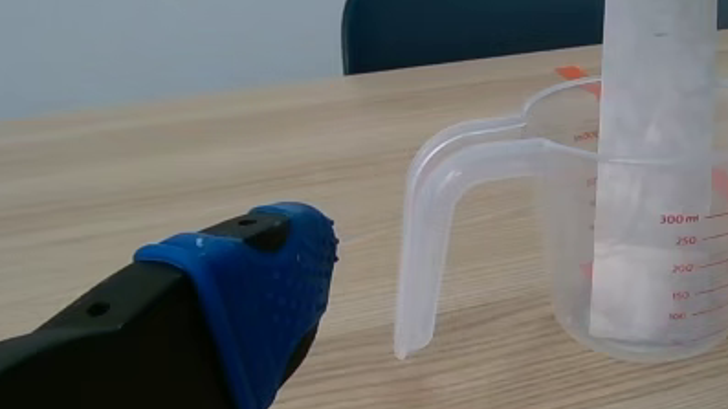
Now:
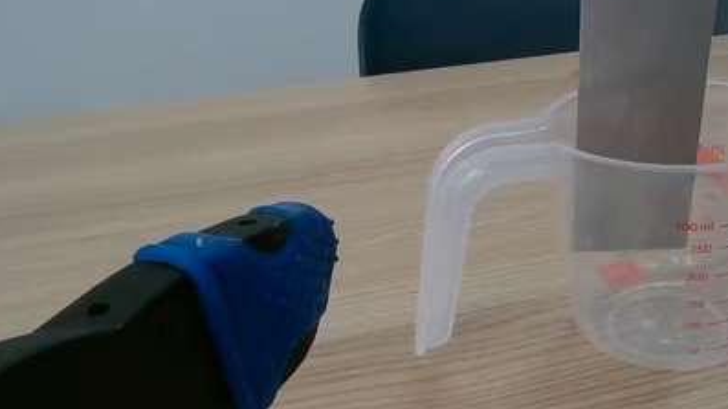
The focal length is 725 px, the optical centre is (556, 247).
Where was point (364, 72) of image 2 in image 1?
[347, 71]
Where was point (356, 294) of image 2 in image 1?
[339, 294]
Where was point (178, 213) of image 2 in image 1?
[159, 214]
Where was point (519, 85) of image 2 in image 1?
[504, 82]
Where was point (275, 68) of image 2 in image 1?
[259, 68]
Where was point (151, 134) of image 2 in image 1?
[131, 135]
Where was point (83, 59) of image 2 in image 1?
[63, 59]
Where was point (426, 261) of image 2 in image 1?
[408, 260]
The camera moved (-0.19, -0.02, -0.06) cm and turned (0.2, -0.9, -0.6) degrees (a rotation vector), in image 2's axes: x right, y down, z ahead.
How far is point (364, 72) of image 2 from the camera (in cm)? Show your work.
Match in image 1: (347, 71)
Lens distortion: small
Corrected for the turn = (347, 71) rotated by (-0.2, 0.9, 0.6) degrees = (361, 72)
Parallax in x = 361 − 364 = -3 px, too small to triangulate
Estimated depth ≈ 71.1 cm
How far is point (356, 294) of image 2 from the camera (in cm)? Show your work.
Match in image 1: (339, 294)
Lens distortion: small
Corrected for the turn = (339, 294) rotated by (-0.2, 0.9, 0.6) degrees = (351, 294)
Parallax in x = 351 − 356 = -5 px, too small to triangulate
Estimated depth ≈ 31.6 cm
